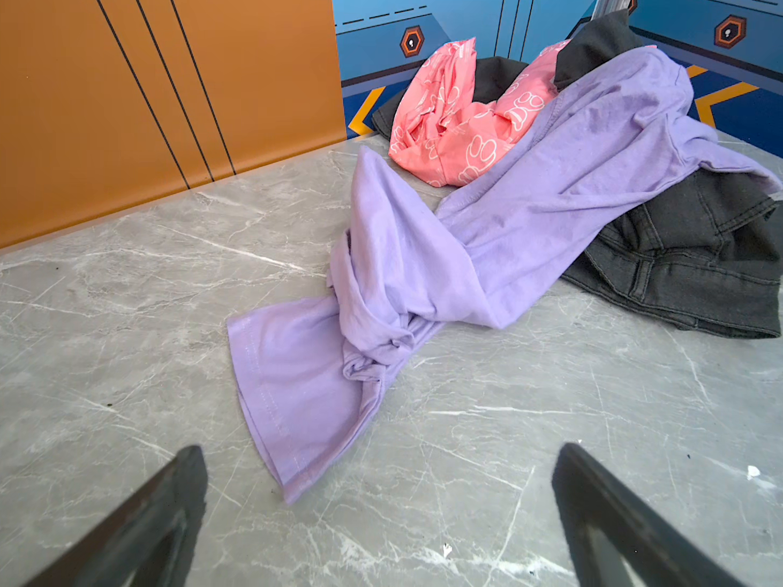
Operator: If the robot picked up the lavender cloth at x=468, y=262, which way would it have to carry it in the image to reach the pink garment at x=454, y=135, down or up? Answer in JSON.
Robot: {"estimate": "up"}
Operator: Going sideways, which direction moves the gripper away from the lavender cloth at x=468, y=262: right or left? Answer in JSON.
Robot: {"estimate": "left"}
Operator: To back the gripper away from the pink garment at x=454, y=135 along the image's horizontal axis, should it move left or right? Answer in JSON.
Robot: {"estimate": "left"}
Operator: Toward the lavender cloth at x=468, y=262: does the pink garment at x=454, y=135 go closer to the camera or farther from the camera? Answer in JSON.
Robot: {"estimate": "closer"}
